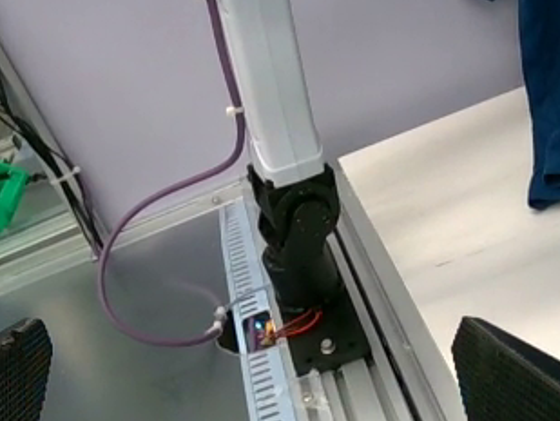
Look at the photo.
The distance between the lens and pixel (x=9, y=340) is 12.6 centimeters.
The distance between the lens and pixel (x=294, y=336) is 66.1 centimeters.
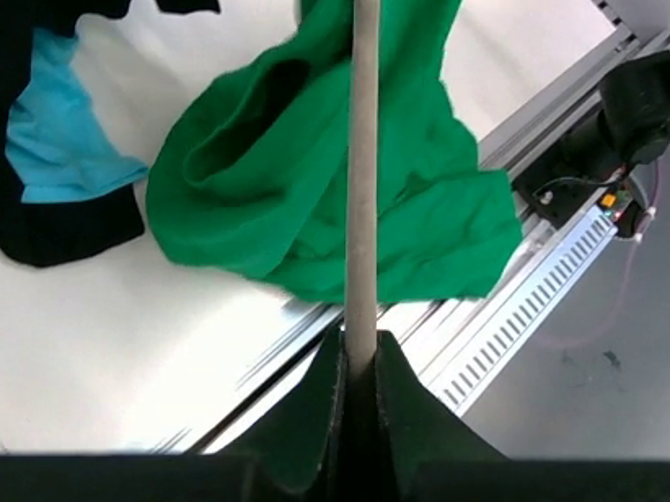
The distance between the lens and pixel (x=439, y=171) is 57.0 centimeters.
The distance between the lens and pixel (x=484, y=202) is 58.1 centimeters.
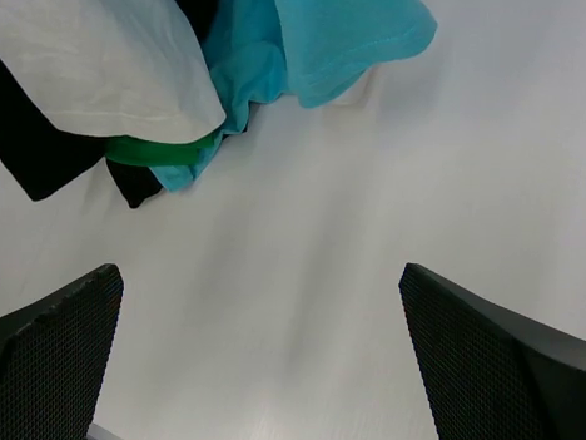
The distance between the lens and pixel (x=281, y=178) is 40.5 centimeters.
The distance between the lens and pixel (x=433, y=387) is 12.6 centimeters.
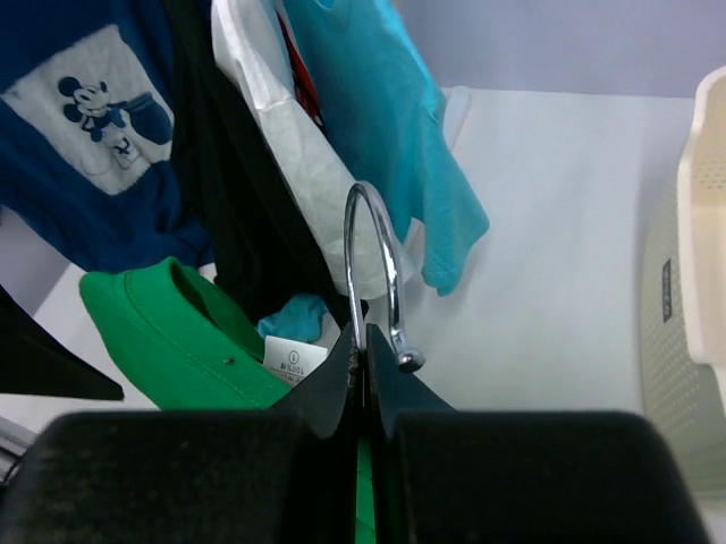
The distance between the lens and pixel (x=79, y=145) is 62.6 centimeters.
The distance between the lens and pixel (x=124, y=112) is 65.1 centimeters.
